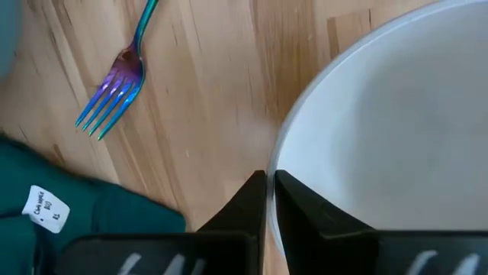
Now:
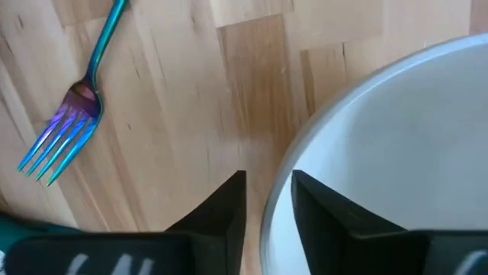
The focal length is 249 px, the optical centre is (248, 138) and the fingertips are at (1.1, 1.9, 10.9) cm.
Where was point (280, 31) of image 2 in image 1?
[309, 0]
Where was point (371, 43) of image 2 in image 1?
[397, 8]
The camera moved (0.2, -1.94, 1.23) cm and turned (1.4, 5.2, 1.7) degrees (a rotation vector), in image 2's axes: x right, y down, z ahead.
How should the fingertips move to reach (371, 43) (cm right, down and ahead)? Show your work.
In image 1: (397, 8)
Lens distortion: small
Corrected for the turn = (397, 8) rotated by (-1.4, -5.2, -1.7) degrees = (363, 18)
Disparity in y = 18 - 43 = -25 px
Pixels from centre = 18 - 138 = -120 px
Depth = (focal length × move down - pixels from centre × move ahead) / disparity = (249 × (-1.94) - (-120) × 1.23) / (-25) = (-483.06 - (-147.6)) / (-25) = -335.46 / (-25) = 13.4 cm
Right of the camera = (x - centre x) × depth / focal length = (371 - 248) × 13.4 / 249 = 6.6 cm
Down from the camera = (y - centre y) × depth / focal length = (43 - 138) × 13.4 / 249 = -5.1 cm
From the fingertips = (right, down, depth) - fingertips = (6.6, -5.1, 13.4) - (1.1, 1.9, 10.9) = (5.5, -7.0, 2.5) cm
Between the fingers? no
